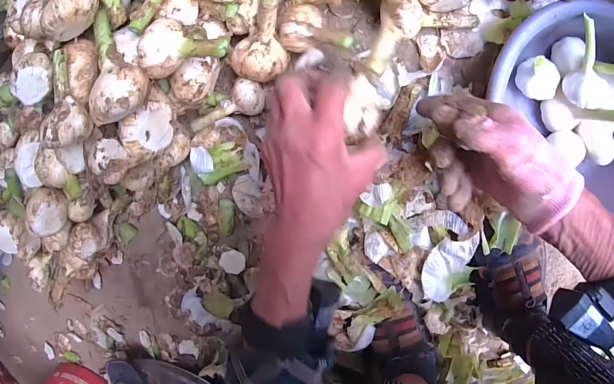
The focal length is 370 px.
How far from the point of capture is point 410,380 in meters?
0.35

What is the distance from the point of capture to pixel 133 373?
1.506 feet

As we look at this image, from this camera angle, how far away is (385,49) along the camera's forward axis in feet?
0.89

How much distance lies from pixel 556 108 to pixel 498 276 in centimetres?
19.8

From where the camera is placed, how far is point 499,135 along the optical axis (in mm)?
207

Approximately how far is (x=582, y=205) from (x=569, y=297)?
0.07 metres

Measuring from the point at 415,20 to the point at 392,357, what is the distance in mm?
360

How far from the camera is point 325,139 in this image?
241mm

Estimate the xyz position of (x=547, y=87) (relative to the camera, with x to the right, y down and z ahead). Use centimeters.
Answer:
(23.4, -11.3, 30.5)

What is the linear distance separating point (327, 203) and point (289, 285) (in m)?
0.07

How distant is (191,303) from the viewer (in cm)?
44.8

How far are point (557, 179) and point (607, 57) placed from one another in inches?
8.19

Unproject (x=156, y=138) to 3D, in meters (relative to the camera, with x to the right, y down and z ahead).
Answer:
(-0.140, -0.050, 0.318)

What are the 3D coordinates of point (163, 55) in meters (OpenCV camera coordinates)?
(-0.118, -0.106, 0.264)

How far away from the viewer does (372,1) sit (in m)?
0.34

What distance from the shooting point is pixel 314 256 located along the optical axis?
269mm

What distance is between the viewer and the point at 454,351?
0.39 m
